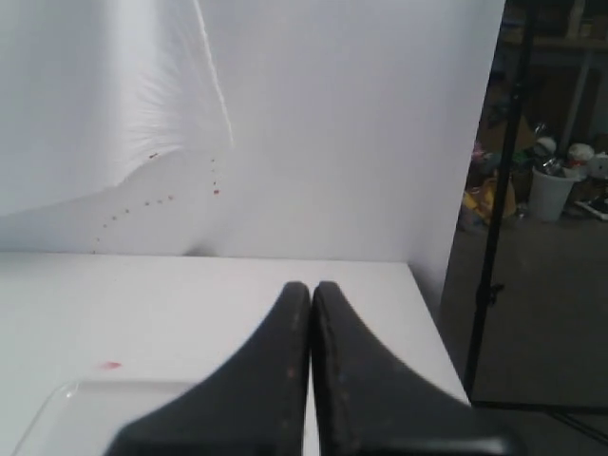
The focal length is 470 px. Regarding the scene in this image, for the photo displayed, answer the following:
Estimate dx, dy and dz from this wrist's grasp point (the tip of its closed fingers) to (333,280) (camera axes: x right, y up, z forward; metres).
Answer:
(0.055, -0.097, 0.731)

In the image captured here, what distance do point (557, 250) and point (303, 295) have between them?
8.794 feet

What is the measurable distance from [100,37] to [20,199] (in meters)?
0.293

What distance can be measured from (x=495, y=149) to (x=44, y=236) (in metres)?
2.709

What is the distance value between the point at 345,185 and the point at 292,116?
0.519ft

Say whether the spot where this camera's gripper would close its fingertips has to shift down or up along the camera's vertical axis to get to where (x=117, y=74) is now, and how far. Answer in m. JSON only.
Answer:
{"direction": "up", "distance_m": 0.231}

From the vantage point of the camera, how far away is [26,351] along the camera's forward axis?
2.146 ft

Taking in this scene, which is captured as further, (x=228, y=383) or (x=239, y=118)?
(x=239, y=118)

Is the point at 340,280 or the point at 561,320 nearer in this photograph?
the point at 340,280

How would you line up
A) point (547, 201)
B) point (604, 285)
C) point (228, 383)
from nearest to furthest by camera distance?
point (228, 383) < point (604, 285) < point (547, 201)

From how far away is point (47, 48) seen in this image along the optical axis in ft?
2.223

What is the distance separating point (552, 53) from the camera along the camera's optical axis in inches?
126.25

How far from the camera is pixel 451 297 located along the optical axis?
201.0cm

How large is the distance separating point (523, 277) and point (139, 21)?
2038mm

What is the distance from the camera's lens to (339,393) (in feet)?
0.219

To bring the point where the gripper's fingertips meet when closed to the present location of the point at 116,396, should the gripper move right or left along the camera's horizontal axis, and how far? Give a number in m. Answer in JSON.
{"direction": "left", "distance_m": 0.235}

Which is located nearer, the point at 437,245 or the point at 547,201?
the point at 437,245

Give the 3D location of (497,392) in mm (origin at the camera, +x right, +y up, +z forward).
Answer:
(625, -592, 1521)

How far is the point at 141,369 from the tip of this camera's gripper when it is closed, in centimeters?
58.8

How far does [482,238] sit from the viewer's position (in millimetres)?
2532

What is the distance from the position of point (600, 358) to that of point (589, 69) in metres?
2.321

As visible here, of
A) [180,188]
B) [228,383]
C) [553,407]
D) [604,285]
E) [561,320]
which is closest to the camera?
[228,383]

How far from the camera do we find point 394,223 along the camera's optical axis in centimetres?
87.3

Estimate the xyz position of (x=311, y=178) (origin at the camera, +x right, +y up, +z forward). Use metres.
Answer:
(0.014, 0.055, 0.833)

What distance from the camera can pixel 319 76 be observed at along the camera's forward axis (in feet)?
2.466

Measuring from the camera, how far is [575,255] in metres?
2.406

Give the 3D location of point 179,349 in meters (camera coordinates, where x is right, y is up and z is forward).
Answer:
(-0.177, -0.200, 0.673)
